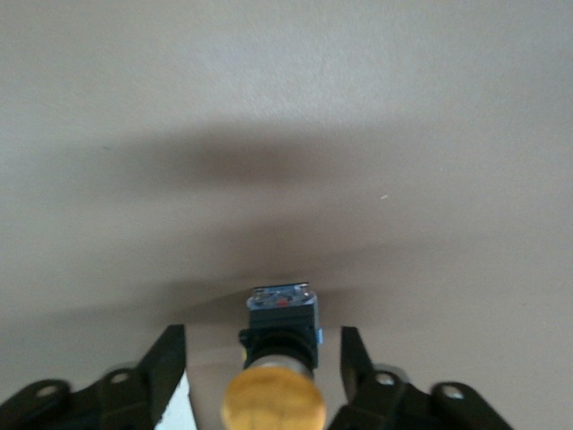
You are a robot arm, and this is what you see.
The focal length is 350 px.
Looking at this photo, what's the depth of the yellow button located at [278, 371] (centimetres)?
12.4 centimetres
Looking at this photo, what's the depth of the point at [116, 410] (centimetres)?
9.6 centimetres
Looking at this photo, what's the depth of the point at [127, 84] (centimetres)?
16.5 centimetres
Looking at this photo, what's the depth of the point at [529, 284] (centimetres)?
20.1 centimetres
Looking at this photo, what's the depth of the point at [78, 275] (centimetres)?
18.8 centimetres
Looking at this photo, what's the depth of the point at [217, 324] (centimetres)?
19.8 centimetres
